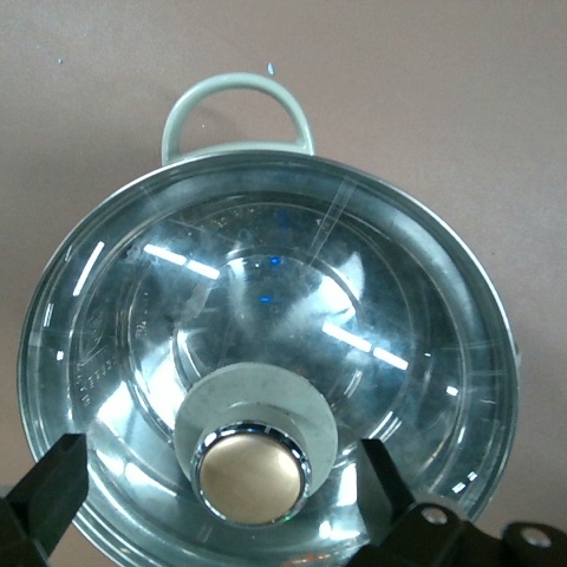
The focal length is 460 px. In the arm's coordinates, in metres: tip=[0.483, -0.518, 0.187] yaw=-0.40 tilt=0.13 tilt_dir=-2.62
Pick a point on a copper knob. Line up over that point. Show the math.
Copper knob: pixel (251, 470)
Spot straight below the gripper: (223, 461)
Error right in the picture ≈ 0.011 m
Error up in the picture ≈ 0.000 m
Picture right, in the arm's axes = (cos(yaw), sin(yaw)) = (cos(-0.40), sin(-0.40)) = (0.921, -0.389)
Picture up, in the arm's axes = (-sin(yaw), cos(yaw)) = (0.389, 0.921)
Move = error right · picture right + error up · picture up = 0.011 · (0.921, -0.389) + 0.000 · (0.389, 0.921) = (0.010, -0.004) m
Goal = tip + move = (0.483, -0.518) + (0.010, -0.004) = (0.493, -0.522) m
Distance to move = √(0.010² + (-0.004)²) = 0.011 m
Lined up to begin with (within 0.02 m)? 0.011 < 0.02, so yes
